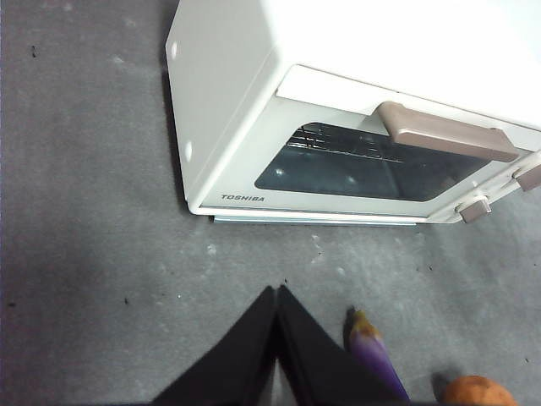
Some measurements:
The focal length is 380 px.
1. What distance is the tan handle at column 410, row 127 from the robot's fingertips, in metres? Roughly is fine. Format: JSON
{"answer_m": 0.17}
